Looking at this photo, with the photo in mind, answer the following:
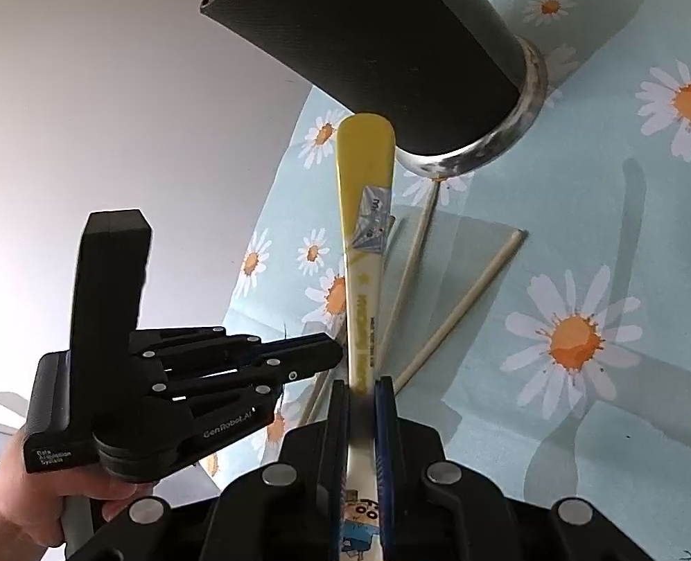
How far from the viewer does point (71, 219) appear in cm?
113.0

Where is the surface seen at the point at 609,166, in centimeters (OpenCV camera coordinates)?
(12.5, -5.5, 16.9)

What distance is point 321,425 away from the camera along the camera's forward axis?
9.9 centimetres

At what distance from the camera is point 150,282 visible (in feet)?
4.410

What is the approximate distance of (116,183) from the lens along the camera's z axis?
1207 millimetres

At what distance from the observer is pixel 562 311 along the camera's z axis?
170 mm

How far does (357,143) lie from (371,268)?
0.035 m

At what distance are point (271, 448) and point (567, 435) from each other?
20.6cm

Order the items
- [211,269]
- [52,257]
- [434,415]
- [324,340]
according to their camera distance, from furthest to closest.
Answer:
1. [211,269]
2. [52,257]
3. [324,340]
4. [434,415]

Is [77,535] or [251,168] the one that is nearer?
[77,535]

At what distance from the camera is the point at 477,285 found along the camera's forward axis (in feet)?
0.670

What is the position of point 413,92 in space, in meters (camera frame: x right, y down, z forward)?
(0.033, -0.093, 0.193)

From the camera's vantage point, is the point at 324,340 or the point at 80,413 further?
the point at 324,340

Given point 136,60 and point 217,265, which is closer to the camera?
point 136,60

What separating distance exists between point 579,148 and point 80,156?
4.498ft

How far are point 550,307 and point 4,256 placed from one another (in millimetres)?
1410

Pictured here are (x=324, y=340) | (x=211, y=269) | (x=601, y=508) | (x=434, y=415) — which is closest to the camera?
(x=601, y=508)

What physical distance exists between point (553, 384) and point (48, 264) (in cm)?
138.9

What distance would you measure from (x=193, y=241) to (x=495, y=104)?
1.363 m

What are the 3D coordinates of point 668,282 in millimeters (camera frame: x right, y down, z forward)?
(131, 0, 137)

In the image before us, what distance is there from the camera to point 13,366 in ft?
3.435

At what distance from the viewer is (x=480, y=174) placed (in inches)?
8.90

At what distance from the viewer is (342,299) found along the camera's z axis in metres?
0.278
